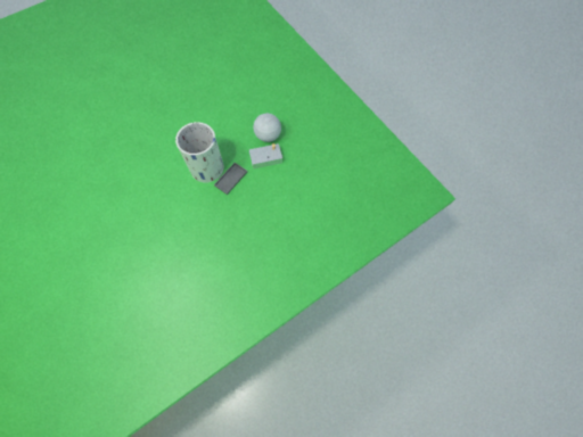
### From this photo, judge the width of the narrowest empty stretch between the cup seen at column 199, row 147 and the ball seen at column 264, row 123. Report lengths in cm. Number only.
10

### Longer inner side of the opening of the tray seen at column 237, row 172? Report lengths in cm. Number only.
7

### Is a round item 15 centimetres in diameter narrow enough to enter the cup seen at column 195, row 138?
no

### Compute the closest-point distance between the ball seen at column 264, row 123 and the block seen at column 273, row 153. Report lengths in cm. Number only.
1

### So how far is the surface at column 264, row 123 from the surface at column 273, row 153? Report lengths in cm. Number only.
7

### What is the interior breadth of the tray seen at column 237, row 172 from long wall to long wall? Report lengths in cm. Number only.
3

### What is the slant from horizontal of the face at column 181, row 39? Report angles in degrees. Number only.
0

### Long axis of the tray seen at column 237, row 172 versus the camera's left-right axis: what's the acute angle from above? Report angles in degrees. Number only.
54

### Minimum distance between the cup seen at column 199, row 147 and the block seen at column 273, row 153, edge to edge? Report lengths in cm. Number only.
7

